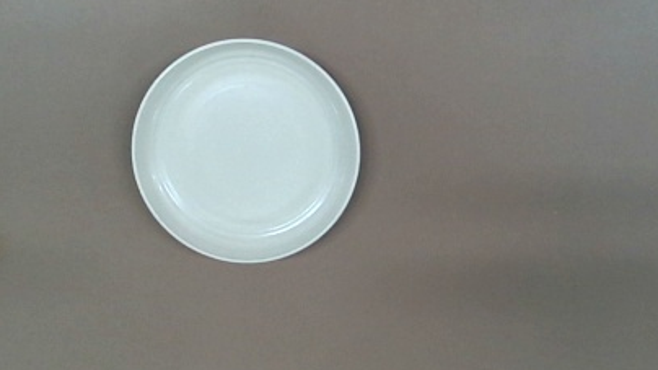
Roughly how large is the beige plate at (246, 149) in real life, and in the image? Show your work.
True size ≈ 20.1 cm
Edge pixels: (131, 151), (360, 151)
Apparent size = 360 − 131 = 229 px
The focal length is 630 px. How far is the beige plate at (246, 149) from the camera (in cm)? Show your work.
Depth = focal length × true size ÷ apparent size = 630 × 20.1 ÷ 229 = 55.3 cm
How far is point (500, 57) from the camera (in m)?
0.555
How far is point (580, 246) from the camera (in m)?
0.588
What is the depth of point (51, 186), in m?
0.583
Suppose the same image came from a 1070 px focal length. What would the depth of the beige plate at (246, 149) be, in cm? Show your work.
Depth = focal length × true size ÷ apparent size = 1070 × 20.1 ÷ 229 = 93.9 cm
